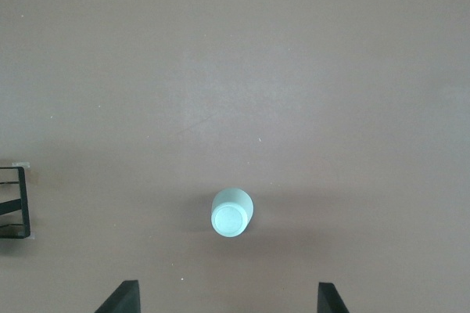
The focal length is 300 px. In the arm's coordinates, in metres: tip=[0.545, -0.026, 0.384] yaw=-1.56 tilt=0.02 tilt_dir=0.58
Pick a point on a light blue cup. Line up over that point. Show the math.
Light blue cup: pixel (231, 203)
Going straight down, the gripper lands at: (246, 190)
Error right in the image ≈ -0.020 m
Error up in the image ≈ -0.009 m
Image right, in the arm's axes = (cos(yaw), sin(yaw)) = (cos(-1.56), sin(-1.56)) = (0.011, -1.000)
Image up, in the arm's axes = (-sin(yaw), cos(yaw)) = (1.000, 0.011)
Move = error right × image right + error up × image up = -0.020 × (0.011, -1.000) + (-0.009) × (1.000, 0.011) = (-0.009, 0.020) m
Goal = tip + move = (0.545, -0.026) + (-0.009, 0.020) = (0.536, -0.006) m
Distance to move = √((-0.009)² + 0.020²) = 0.022 m
Lined up before the move (within 0.02 m)? 0.022 ≥ 0.02, so no
